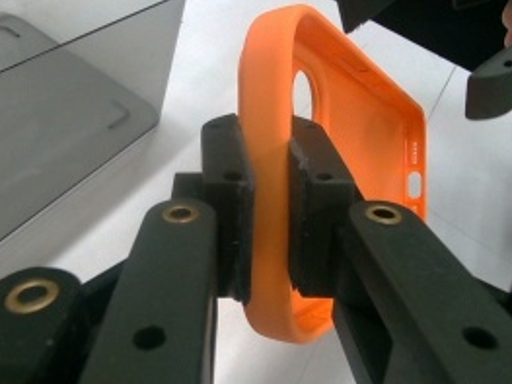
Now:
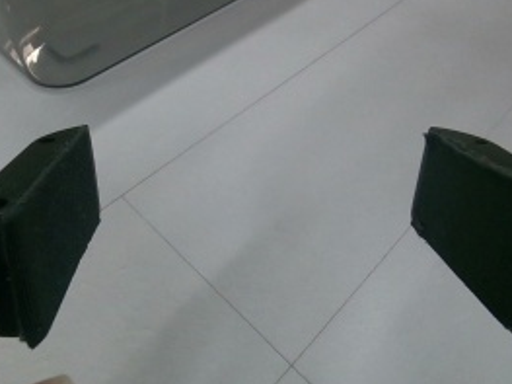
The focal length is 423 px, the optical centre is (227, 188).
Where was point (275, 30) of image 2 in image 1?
[106, 232]
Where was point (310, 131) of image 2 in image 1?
hidden
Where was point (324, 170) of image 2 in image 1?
out of view
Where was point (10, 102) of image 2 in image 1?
out of view
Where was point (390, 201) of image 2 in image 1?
out of view
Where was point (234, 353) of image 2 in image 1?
out of view
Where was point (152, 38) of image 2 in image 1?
out of view
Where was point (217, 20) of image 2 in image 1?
[39, 222]
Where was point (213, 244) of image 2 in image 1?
out of view
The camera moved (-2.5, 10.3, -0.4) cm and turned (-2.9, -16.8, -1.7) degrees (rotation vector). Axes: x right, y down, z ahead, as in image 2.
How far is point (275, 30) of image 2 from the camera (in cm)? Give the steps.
Same point in image 1: (106, 232)
Lens distortion: small
Without the rotation = (106, 232) rotated by (2.9, 16.8, 1.7) degrees = (233, 207)
Parallax in y = 207 - 30 = 177 px
Pixels from centre = 207 - 188 = 19 px
Depth = (focal length * move down - pixels from centre * move ahead) / parallax = (423 * 10.3 - 19 * (-0.4)) / 177 = (4356.9 - (-7.6)) / 177 = 4364.5 / 177 = 24.7 cm
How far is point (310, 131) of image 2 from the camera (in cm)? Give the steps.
Same point in image 1: hidden, so can't triangulate
Estimated depth: about 20.0 cm
